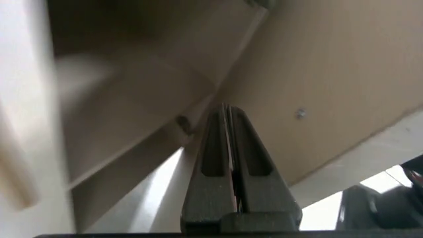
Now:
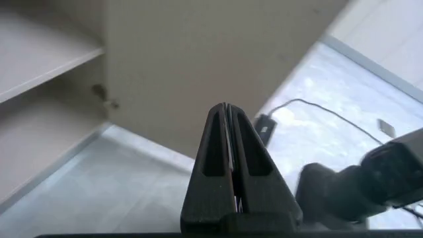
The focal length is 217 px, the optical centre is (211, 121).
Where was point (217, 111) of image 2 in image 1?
on the gripper
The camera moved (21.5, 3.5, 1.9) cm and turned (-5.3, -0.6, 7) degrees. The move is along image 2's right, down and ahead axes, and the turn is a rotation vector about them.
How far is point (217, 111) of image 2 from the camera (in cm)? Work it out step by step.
Match in image 1: it moves with the camera, so can't triangulate
Depth ≈ 12.2 cm
